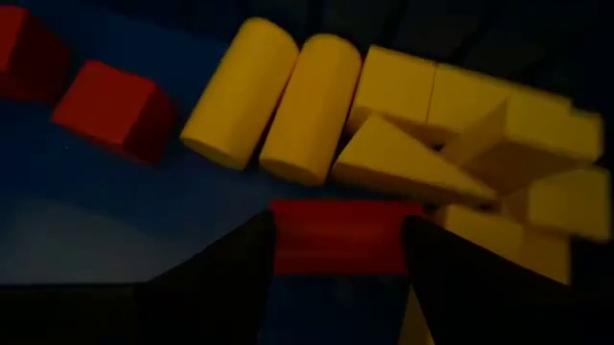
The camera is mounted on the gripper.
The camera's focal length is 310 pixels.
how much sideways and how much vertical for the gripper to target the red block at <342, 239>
right: 0.1 cm, down: 0.5 cm
